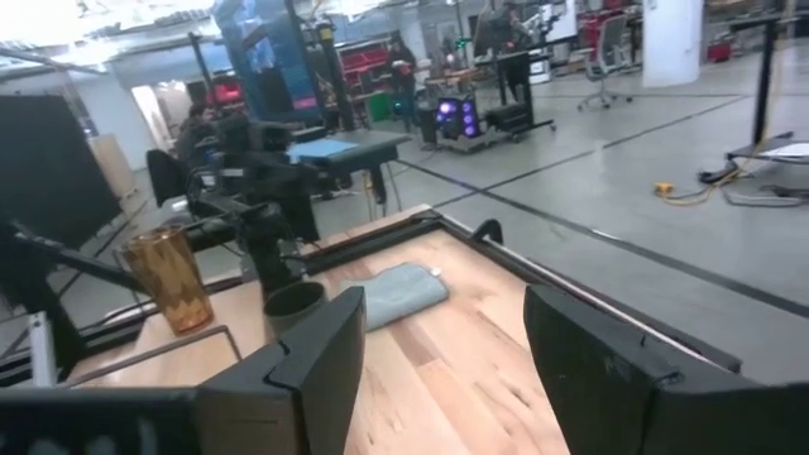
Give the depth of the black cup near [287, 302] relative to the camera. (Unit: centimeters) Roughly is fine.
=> 51 cm
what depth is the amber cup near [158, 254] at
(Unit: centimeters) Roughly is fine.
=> 58 cm
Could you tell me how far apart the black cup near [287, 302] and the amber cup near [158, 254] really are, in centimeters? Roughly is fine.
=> 23 cm
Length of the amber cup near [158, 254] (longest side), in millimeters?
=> 165 mm
